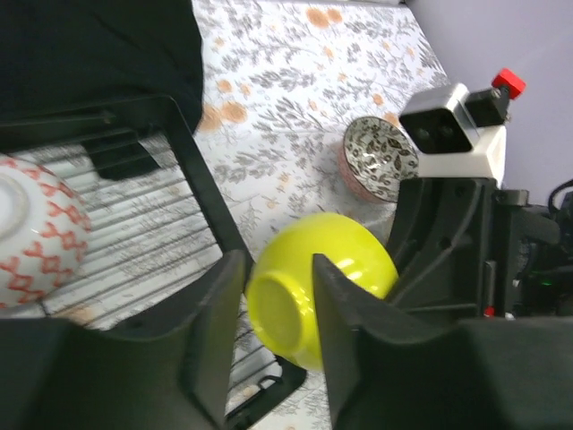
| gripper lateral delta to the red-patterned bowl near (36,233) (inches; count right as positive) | -6.5 |
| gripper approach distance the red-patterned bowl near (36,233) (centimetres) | 6.0 |
